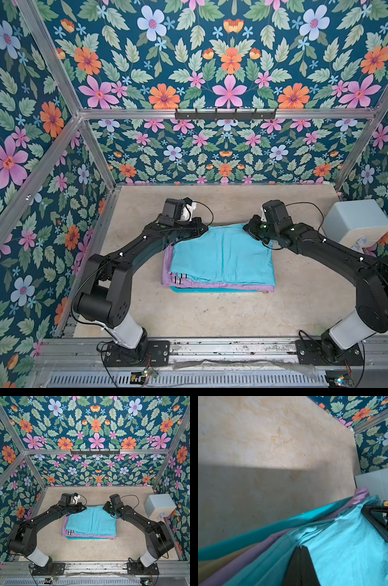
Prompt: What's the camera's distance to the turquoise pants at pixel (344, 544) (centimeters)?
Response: I'd say 13.8 cm.

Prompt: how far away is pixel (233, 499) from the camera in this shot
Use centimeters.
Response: Approximately 18.2 cm.

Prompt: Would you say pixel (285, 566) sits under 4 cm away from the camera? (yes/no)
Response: No.

